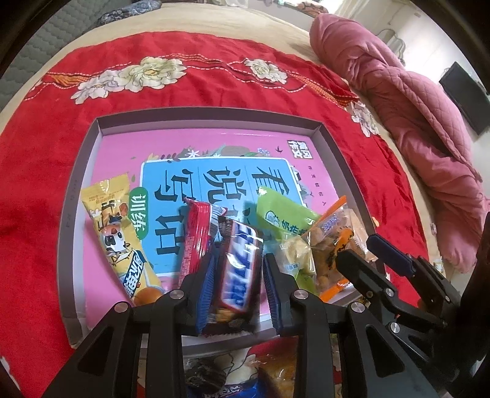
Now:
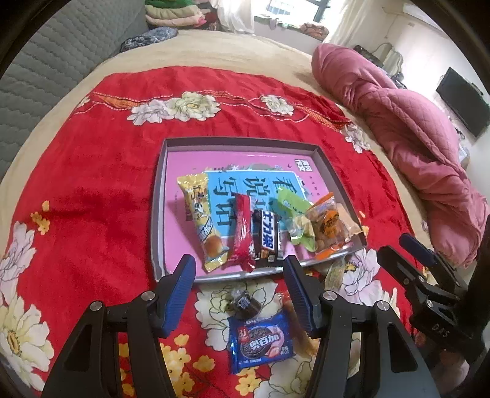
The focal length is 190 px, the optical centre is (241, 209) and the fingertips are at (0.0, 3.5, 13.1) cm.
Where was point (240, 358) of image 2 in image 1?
out of view
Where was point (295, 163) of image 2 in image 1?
[288, 146]
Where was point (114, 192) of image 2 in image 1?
[32, 202]
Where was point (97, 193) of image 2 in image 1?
[16, 204]
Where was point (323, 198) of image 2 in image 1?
[332, 207]
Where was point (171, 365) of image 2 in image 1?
out of view
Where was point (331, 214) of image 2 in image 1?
[345, 237]
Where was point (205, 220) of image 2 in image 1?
[126, 264]
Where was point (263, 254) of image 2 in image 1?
[221, 317]
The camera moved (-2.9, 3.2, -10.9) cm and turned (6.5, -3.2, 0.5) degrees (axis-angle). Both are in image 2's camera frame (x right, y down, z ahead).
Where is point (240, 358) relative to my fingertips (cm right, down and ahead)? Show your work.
In image 1: out of view, so can't triangulate
Depth by eye ≈ 15.7 cm
Right of the camera ≈ -0.1 cm
Down from the camera ≈ 16.0 cm
Offset = (right, down, depth) - fingertips = (-0.1, 16.0, 15.7) - (0.0, 3.5, 13.1) = (-0.1, 12.5, 2.6) cm
Between the fingers? no
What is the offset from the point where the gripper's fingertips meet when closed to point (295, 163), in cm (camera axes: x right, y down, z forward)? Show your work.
In image 1: (288, 146)
Lens distortion: small
Corrected for the turn = (288, 146) rotated by (-6.5, 3.2, -0.5) degrees = (297, 168)
Parallax in y = 168 - 163 = 5 px, too small to triangulate
Depth by eye ≈ 34.6 cm
Right of the camera ≈ 10.5 cm
Down from the camera ≈ -8.8 cm
Offset = (right, down, depth) - fingertips = (10.5, -8.8, 34.6) - (0.0, 3.5, 13.1) = (10.5, -12.3, 21.5) cm
Between the fingers? no
